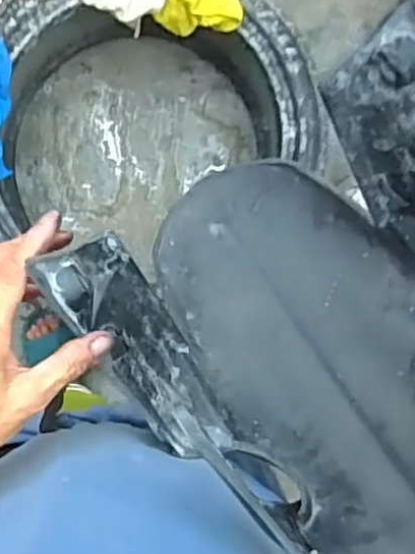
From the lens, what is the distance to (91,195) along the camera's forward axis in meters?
1.384

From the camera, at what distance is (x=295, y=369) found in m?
0.535

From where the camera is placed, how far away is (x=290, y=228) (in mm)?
575

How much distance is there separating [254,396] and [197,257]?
13.6 cm

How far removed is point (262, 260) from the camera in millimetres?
582

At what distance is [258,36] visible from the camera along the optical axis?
46.50 inches

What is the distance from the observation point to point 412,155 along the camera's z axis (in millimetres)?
429

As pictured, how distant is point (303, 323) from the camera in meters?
0.553

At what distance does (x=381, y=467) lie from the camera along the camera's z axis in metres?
0.455

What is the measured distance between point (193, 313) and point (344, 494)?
0.643ft

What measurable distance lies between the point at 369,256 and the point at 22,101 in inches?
39.95

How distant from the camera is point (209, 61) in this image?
4.543ft

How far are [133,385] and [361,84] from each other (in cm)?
22.5

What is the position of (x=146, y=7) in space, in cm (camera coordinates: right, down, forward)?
(-11.1, -44.9, 115.5)

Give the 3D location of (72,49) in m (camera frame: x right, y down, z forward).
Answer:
(-0.283, -0.460, 1.363)

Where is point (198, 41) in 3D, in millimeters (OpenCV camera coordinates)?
(-28, -466, 1384)
